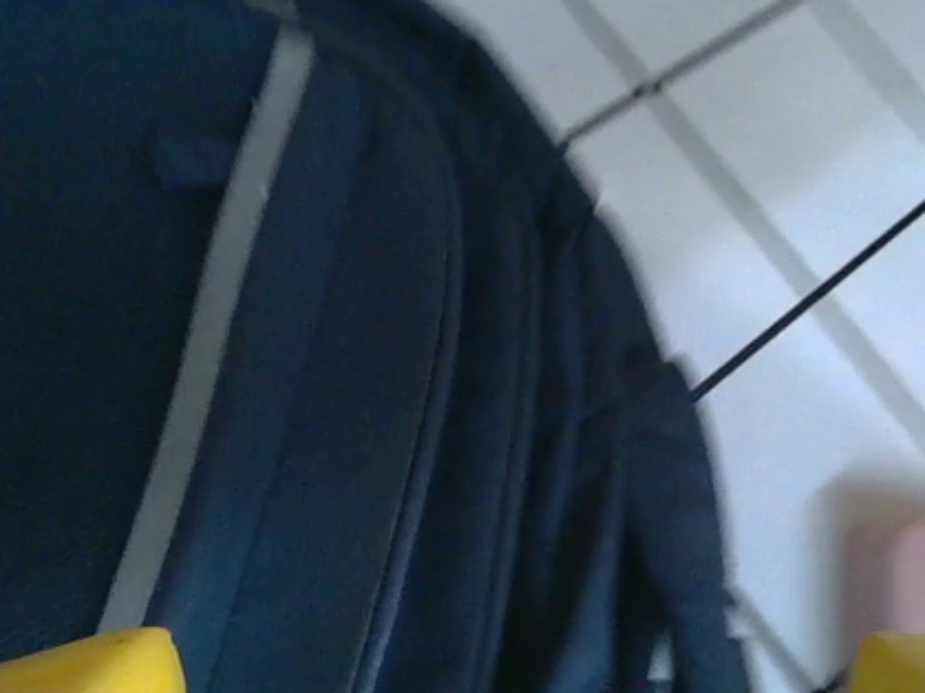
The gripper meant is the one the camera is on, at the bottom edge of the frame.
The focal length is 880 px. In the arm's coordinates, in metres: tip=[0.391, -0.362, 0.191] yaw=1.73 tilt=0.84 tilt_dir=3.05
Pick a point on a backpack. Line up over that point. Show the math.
Backpack: at (224, 321)
Where the gripper would land: (380, 675)
Error right in the picture ≈ -0.040 m
Error up in the picture ≈ 0.076 m
Picture right, in the arm's axes = (cos(yaw), sin(yaw)) = (cos(1.73), sin(1.73)) = (-0.159, 0.987)
Picture up, in the arm's axes = (-sin(yaw), cos(yaw)) = (-0.987, -0.159)
Move = error right × picture right + error up × picture up = -0.040 × (-0.159, 0.987) + 0.076 × (-0.987, -0.159) = (-0.069, -0.052) m
Goal = tip + move = (0.391, -0.362) + (-0.069, -0.052) = (0.322, -0.414) m
Distance to move = √((-0.069)² + (-0.052)²) = 0.086 m
Lined up before the move (within 0.02 m)? 0.086 ≥ 0.02, so no
